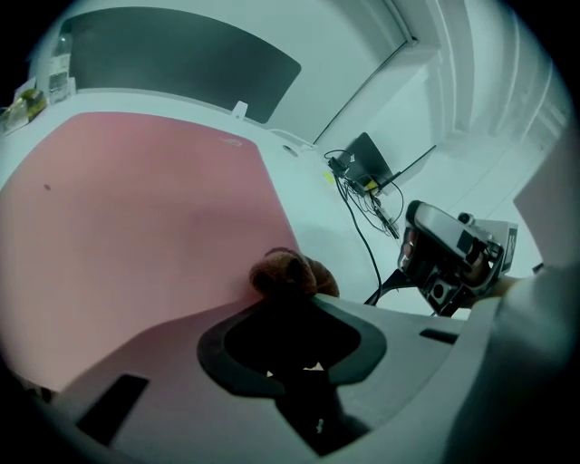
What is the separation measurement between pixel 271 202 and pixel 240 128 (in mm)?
292

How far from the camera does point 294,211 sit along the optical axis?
23.1cm

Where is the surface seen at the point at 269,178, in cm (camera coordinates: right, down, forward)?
(-3.8, -10.1, 24.6)

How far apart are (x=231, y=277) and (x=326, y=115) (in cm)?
93.9

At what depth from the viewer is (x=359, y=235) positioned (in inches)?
13.93

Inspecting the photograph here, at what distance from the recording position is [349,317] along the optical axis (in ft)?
0.19

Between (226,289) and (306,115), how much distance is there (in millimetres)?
880

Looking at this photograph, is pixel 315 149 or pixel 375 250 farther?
pixel 315 149

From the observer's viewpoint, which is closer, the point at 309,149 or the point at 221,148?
the point at 221,148

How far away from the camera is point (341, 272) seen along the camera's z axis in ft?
0.70

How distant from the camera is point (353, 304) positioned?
7.2 cm

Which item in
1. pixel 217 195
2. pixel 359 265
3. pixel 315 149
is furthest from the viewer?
pixel 315 149

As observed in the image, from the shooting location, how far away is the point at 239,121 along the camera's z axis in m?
0.35

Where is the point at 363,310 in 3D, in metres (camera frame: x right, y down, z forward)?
(0.040, 0.042, 0.062)

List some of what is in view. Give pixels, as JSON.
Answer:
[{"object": "cloth", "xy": [292, 275]}]

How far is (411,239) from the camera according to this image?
0.13 m

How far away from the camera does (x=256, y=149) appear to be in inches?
11.26

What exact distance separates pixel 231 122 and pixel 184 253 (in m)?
0.40
